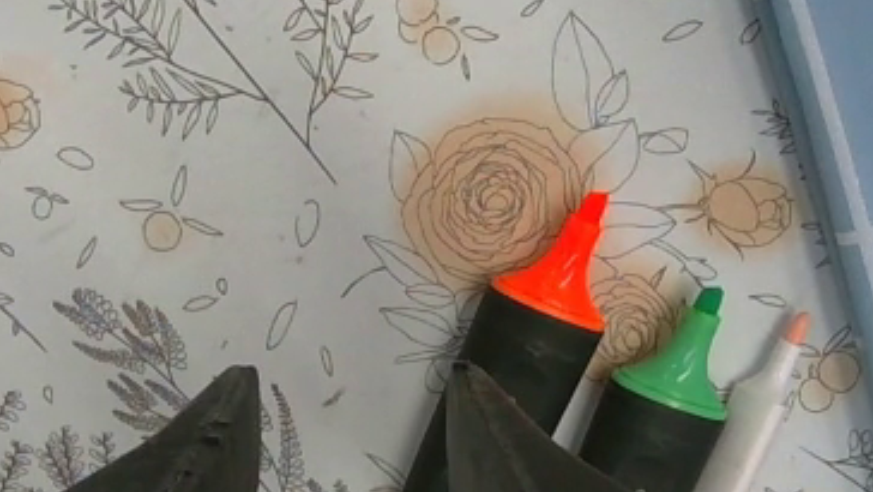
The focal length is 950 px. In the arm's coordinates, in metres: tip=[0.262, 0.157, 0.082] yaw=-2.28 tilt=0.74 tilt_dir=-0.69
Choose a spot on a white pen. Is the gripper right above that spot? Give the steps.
White pen: at (756, 402)
Spot straight below the gripper: (362, 311)
Error right in the image ≈ 0.089 m
Error up in the image ≈ -0.020 m
Image right, in the arm's axes = (cos(yaw), sin(yaw)) = (cos(-2.28), sin(-2.28)) = (-0.651, -0.759)
Image up, in the arm's axes = (-sin(yaw), cos(yaw)) = (0.759, -0.651)
Move = error right · image right + error up · image up = 0.089 · (-0.651, -0.759) + (-0.020) · (0.759, -0.651) = (-0.073, -0.055) m
New position = tip + move = (0.262, 0.157) + (-0.073, -0.055) = (0.189, 0.102) m
Length of the move = √((-0.073)² + (-0.055)²) = 0.091 m
Lined up (within 0.02 m)? 0.091 ≥ 0.02, so no
